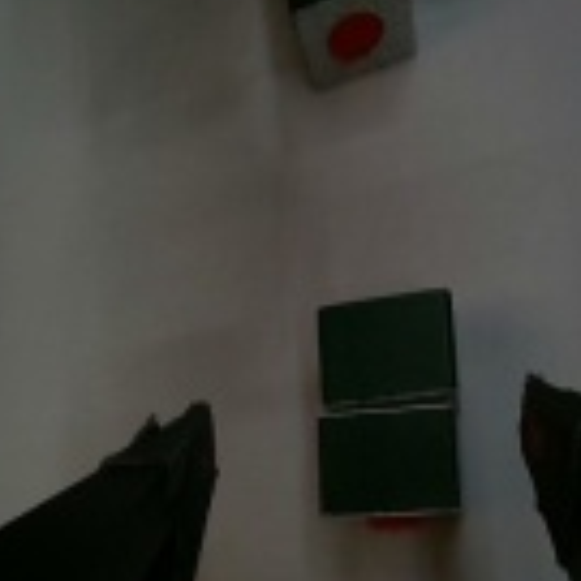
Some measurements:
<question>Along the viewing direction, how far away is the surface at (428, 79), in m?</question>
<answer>0.212 m</answer>
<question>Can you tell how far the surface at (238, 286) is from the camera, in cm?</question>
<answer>21.2 cm</answer>
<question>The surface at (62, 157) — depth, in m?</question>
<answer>0.243 m</answer>
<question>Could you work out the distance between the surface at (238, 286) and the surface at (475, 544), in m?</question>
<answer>0.091 m</answer>
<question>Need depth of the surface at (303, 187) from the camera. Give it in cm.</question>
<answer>21.5 cm</answer>
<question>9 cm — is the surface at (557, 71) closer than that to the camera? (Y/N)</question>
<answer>N</answer>
